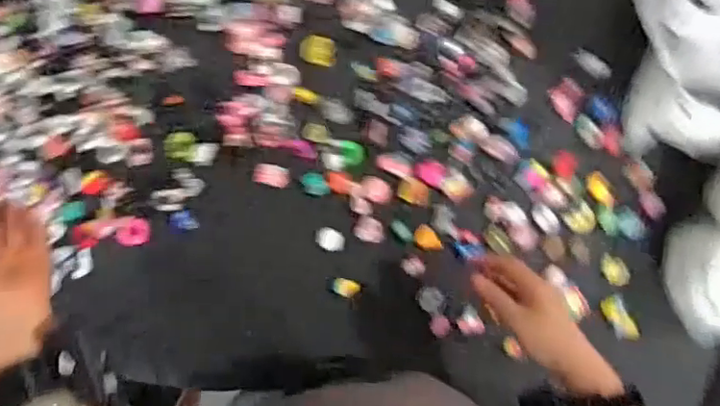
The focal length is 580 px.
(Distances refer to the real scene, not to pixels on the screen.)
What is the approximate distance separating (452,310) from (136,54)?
45.2 centimetres

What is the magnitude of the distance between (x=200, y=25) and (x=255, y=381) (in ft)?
1.304

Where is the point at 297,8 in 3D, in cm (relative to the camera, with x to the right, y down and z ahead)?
(-6.9, -21.0, 64.6)

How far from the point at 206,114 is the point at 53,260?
23.2cm

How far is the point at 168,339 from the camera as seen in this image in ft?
2.118

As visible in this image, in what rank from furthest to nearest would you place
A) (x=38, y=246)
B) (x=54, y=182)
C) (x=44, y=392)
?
(x=54, y=182), (x=38, y=246), (x=44, y=392)

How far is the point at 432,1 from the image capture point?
2.194 feet

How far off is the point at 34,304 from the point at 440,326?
1.374 ft

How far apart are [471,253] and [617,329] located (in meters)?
0.193

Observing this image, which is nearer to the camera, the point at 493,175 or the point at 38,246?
the point at 38,246

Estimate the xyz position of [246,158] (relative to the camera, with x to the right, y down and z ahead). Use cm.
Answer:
(-12.8, -4.9, 65.0)

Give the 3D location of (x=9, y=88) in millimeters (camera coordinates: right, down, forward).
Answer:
(-376, -121, 616)

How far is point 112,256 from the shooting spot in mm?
637

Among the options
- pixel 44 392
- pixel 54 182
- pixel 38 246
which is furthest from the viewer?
pixel 54 182

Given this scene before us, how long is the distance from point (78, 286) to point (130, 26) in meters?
0.289

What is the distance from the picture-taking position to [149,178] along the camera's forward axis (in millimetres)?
639

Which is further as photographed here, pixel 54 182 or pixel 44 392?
pixel 54 182

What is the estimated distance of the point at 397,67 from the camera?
666 mm

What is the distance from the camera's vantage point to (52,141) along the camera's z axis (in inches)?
24.64

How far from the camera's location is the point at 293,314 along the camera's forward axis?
0.657 meters

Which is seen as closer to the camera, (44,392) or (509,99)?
(44,392)

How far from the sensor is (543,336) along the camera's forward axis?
52.0 cm

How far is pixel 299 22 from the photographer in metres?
0.651
